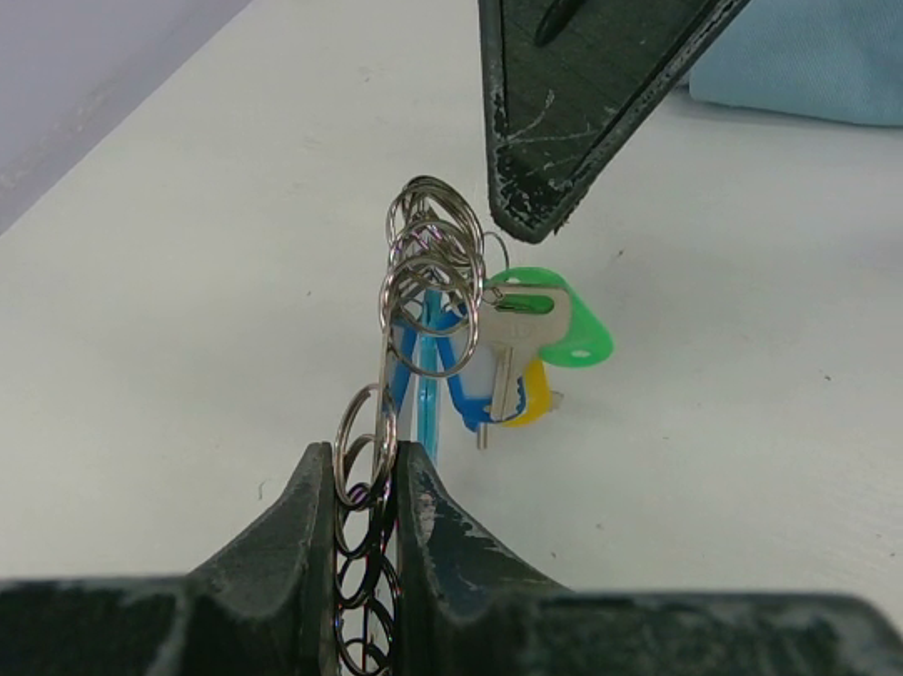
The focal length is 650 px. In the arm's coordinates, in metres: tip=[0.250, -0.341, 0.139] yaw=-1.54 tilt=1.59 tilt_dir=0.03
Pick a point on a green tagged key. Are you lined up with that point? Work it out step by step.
Green tagged key: pixel (586, 344)
Going straight down, the gripper lands at: (480, 631)
Offset right in the picture ≈ 0.055 m
Offset up in the picture ≈ 0.039 m
Picture right, in the arm's axes = (cos(yaw), sin(yaw)) = (cos(-1.54), sin(-1.54)) = (0.031, -1.000)
Picture up, in the arm's axes = (-sin(yaw), cos(yaw)) = (1.000, 0.031)
Move = offset right × picture right + offset up × picture up = 0.055 × (0.031, -1.000) + 0.039 × (1.000, 0.031) = (0.041, -0.054) m
Target = tip + move = (0.250, -0.341) + (0.041, -0.054) = (0.291, -0.395) m
Length of the move = √(0.041² + (-0.054)²) = 0.068 m
Lined up (within 0.02 m)? 0.068 ≥ 0.02, so no
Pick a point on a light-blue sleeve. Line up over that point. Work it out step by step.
Light-blue sleeve: pixel (812, 49)
Going straight down, the gripper lands at: (480, 631)
Offset right in the picture ≈ 0.202 m
Offset up in the picture ≈ 0.242 m
Picture right, in the arm's axes = (cos(yaw), sin(yaw)) = (cos(-1.54), sin(-1.54)) = (0.031, -1.000)
Picture up, in the arm's axes = (-sin(yaw), cos(yaw)) = (1.000, 0.031)
Move = offset right × picture right + offset up × picture up = 0.202 × (0.031, -1.000) + 0.242 × (1.000, 0.031) = (0.248, -0.194) m
Target = tip + move = (0.250, -0.341) + (0.248, -0.194) = (0.498, -0.535) m
Length of the move = √(0.248² + (-0.194)²) = 0.315 m
Lined up already (within 0.02 m)? 0.315 ≥ 0.02, so no
